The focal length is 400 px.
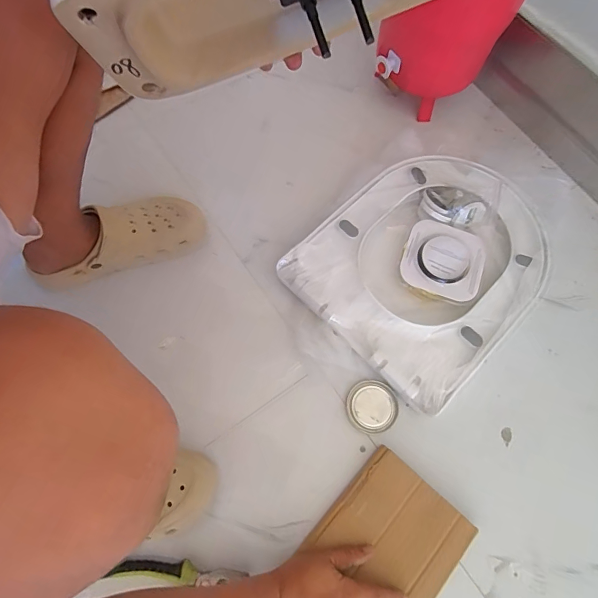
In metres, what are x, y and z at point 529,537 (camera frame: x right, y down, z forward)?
(0.316, 0.328, 0.548)

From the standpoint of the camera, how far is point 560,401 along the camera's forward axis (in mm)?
614

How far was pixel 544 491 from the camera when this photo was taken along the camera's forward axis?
1.873ft

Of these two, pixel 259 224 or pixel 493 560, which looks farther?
pixel 259 224

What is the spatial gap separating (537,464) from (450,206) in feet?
1.37

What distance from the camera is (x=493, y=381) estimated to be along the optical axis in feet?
2.04

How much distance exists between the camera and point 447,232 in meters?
0.67

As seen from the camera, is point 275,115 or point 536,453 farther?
point 275,115

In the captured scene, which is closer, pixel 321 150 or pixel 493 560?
pixel 493 560

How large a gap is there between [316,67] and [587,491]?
0.88 metres

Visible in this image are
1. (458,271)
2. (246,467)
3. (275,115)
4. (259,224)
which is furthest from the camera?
(275,115)

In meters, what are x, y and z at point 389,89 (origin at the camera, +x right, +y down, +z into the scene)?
(0.178, -0.412, 0.785)

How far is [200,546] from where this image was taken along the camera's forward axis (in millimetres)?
525

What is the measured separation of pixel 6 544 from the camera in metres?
0.15

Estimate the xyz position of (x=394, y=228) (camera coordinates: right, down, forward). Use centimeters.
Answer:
(16.3, -12.1, 68.3)

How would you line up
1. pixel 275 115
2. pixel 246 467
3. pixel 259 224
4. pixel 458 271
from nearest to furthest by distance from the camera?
pixel 246 467, pixel 458 271, pixel 259 224, pixel 275 115

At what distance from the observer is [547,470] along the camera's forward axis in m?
0.58

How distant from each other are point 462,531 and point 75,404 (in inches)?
21.43

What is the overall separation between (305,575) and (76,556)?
399 millimetres

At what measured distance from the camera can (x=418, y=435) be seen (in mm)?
591

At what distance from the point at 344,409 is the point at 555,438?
0.32 m

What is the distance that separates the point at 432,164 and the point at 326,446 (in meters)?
0.51

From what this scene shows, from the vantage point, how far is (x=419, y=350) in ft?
1.97
